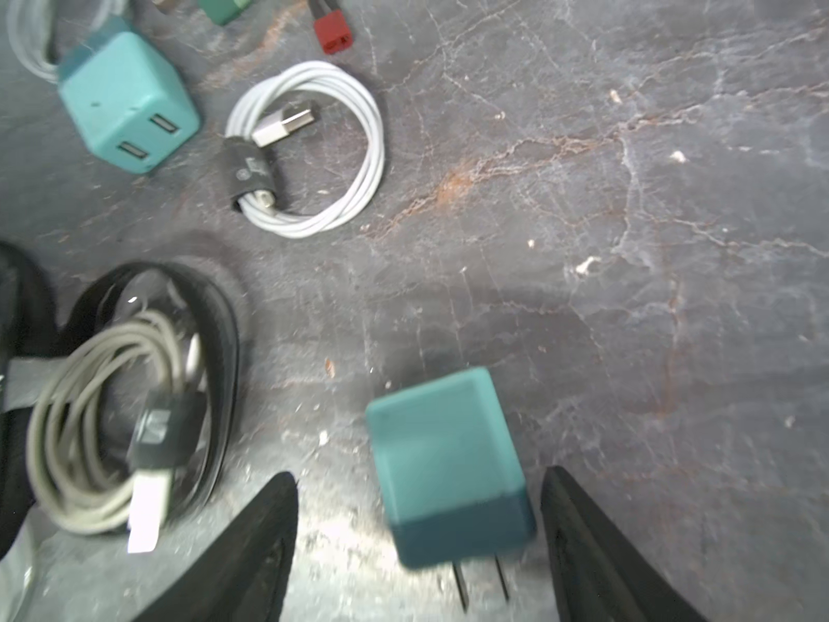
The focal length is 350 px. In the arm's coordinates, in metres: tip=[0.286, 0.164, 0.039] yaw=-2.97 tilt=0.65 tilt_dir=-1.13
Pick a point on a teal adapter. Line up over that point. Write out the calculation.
Teal adapter: at (447, 463)
Where the gripper would land: (419, 494)
Gap right in the picture ≈ 0.007 m
Gap up in the picture ≈ 0.008 m
Picture right, in the arm's axes = (cos(yaw), sin(yaw)) = (cos(-2.97), sin(-2.97)) = (-0.985, -0.171)
Picture up, in the arm's axes = (-sin(yaw), cos(yaw)) = (0.171, -0.985)
Move = gap right × picture right + gap up × picture up = 0.007 × (-0.985, -0.171) + 0.008 × (0.171, -0.985) = (-0.006, -0.009) m
New position = tip + move = (0.286, 0.164) + (-0.006, -0.009) = (0.280, 0.155) m
Length of the move = √((-0.006)² + (-0.009)²) = 0.011 m
Lined up already (within 0.02 m)? 0.011 < 0.02, so yes
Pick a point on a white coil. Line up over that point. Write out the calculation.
White coil: at (371, 162)
Where the gripper would land: (419, 494)
Gap right in the picture ≈ -0.022 m
Gap up in the picture ≈ 0.105 m
Picture right, in the arm's axes = (cos(yaw), sin(yaw)) = (cos(-2.97), sin(-2.97)) = (-0.985, -0.171)
Picture up, in the arm's axes = (-sin(yaw), cos(yaw)) = (0.171, -0.985)
Move = gap right × picture right + gap up × picture up = -0.022 × (-0.985, -0.171) + 0.105 × (0.171, -0.985) = (0.040, -0.100) m
New position = tip + move = (0.286, 0.164) + (0.040, -0.100) = (0.326, 0.064) m
Length of the move = √(0.040² + (-0.100)²) = 0.108 m
Lined up already (within 0.02 m)? 0.108 ≥ 0.02, so no
